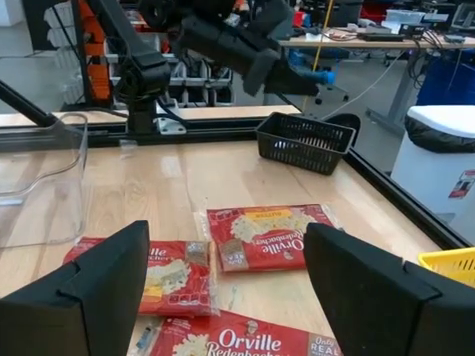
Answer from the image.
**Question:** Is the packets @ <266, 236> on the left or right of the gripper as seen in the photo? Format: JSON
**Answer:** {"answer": "right"}

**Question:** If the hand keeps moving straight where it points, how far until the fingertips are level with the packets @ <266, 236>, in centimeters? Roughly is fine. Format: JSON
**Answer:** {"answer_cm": 25}

